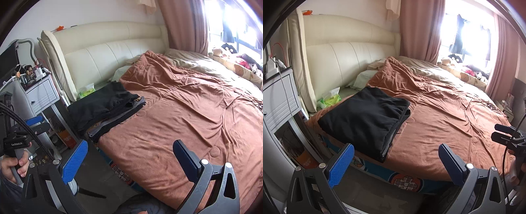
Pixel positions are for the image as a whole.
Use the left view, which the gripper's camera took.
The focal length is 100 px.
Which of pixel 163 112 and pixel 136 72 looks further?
pixel 136 72

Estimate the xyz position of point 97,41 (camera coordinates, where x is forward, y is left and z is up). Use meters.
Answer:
(0.796, 0.319, 0.680)

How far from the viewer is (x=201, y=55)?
40.84 inches

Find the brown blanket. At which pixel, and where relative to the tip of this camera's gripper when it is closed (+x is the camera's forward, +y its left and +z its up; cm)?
(181,115), offset (33.2, -23.4, 2.9)

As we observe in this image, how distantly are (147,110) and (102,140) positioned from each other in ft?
0.845

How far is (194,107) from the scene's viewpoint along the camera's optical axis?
49.5cm

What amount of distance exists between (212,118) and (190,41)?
135.8cm

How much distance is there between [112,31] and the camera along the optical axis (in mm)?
869

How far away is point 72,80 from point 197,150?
0.909 m

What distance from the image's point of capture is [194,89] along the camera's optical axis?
2.025 feet

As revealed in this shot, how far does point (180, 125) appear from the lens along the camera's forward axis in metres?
0.412

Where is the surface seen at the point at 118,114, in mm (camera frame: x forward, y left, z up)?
(483, 59, -2)

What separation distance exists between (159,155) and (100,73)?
847 millimetres

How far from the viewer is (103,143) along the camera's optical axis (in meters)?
0.381

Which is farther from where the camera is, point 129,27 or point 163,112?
point 129,27

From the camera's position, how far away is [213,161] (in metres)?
0.255

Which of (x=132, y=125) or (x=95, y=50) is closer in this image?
(x=132, y=125)

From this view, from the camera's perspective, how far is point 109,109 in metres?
0.476
